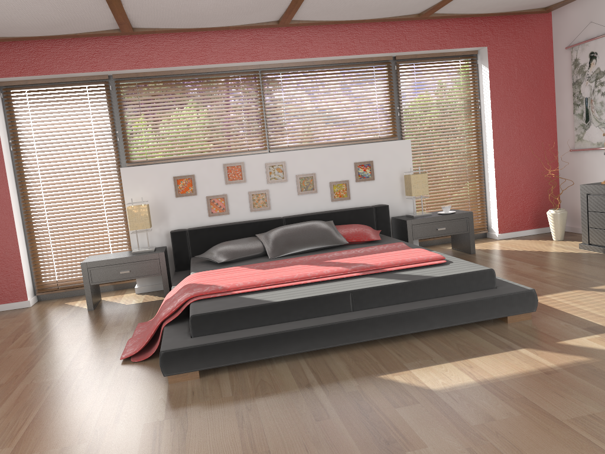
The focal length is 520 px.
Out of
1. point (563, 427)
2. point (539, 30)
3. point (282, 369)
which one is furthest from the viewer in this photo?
point (539, 30)

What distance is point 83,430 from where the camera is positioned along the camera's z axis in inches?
91.0

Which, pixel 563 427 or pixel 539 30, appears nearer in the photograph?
pixel 563 427

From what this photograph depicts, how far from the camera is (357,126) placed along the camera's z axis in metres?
5.59

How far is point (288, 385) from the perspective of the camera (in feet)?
8.42

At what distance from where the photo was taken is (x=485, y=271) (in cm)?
320

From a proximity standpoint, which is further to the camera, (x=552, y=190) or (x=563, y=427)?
(x=552, y=190)

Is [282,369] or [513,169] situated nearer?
[282,369]

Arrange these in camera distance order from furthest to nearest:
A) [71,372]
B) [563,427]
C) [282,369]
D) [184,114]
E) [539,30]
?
1. [539,30]
2. [184,114]
3. [71,372]
4. [282,369]
5. [563,427]

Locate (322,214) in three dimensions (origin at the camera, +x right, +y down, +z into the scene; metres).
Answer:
(0.19, -0.12, 5.13)

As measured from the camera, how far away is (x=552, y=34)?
18.9ft

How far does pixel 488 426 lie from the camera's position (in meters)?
2.00

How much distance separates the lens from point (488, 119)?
5.76m

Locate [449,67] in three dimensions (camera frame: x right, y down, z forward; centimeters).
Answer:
(163, -177, 581)

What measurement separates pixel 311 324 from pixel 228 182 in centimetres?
253

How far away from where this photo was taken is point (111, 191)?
5.15 metres

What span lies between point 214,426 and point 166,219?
308 cm

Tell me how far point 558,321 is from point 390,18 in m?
3.32

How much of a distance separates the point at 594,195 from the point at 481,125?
1588 mm

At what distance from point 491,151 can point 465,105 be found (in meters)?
0.59

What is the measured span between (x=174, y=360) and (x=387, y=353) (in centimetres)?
113

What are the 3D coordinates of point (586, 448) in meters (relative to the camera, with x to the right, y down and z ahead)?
(0.97, 0.76, 1.79)

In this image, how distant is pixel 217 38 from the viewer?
504cm
